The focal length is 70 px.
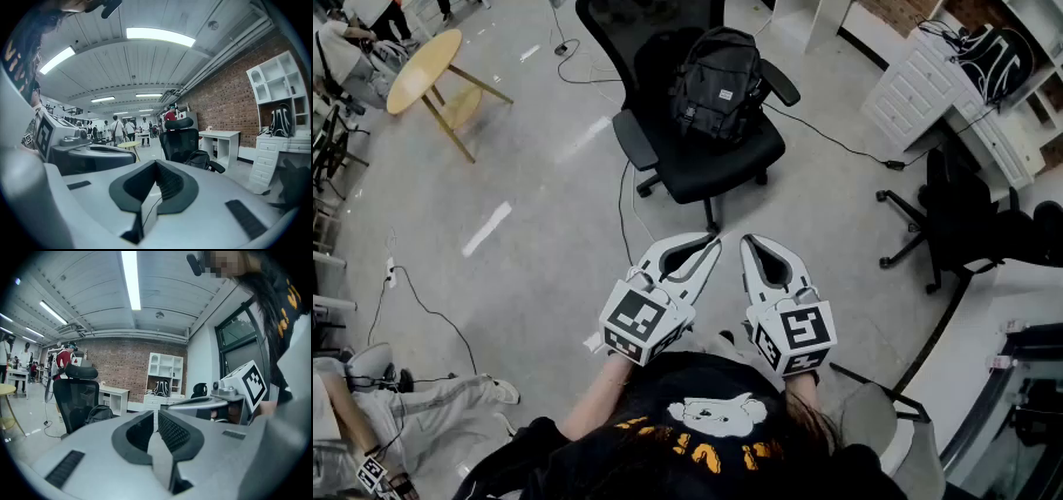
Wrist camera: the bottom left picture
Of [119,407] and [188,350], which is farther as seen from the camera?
[188,350]

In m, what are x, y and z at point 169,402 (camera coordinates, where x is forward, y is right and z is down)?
(1.581, 0.306, 0.641)

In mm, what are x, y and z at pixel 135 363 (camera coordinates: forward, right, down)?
(2271, -636, -354)

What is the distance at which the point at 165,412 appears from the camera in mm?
88

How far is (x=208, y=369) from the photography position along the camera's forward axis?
133.3 cm

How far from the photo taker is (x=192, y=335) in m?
2.07

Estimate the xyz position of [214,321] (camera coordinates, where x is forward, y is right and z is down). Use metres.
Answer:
(1.214, 1.376, -1.243)

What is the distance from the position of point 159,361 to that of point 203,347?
46.76 inches

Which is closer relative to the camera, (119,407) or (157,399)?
(157,399)

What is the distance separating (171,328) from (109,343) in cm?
221.5

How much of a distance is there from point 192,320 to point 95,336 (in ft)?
10.78

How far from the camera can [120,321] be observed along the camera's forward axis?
6.408 feet

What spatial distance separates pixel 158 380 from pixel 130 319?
1939 mm

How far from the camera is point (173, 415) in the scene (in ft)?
0.27

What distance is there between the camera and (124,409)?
1842 mm

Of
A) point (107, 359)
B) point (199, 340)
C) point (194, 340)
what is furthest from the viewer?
point (107, 359)

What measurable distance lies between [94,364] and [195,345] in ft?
11.18

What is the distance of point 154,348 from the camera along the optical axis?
7.699 ft

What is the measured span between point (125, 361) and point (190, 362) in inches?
81.62

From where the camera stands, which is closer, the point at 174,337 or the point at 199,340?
the point at 199,340

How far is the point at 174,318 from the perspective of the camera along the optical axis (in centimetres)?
173.7

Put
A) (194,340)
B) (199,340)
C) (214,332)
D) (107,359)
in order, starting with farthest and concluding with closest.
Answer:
(107,359), (194,340), (199,340), (214,332)

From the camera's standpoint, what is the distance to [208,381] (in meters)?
1.32
